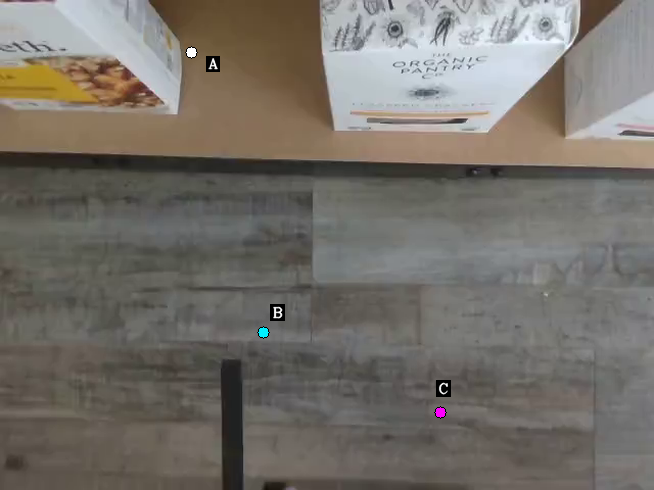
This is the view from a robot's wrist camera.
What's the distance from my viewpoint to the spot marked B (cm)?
The distance between the lens and the spot marked B is 55.2 cm.
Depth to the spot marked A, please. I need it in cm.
In this image, the depth of the spot marked A is roughly 48.5 cm.
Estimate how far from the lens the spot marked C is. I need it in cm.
Relative to the camera, the spot marked C sits at a depth of 54.4 cm.
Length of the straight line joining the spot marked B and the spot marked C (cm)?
Taking depth into account, the spot marked B and the spot marked C are 17.3 cm apart.
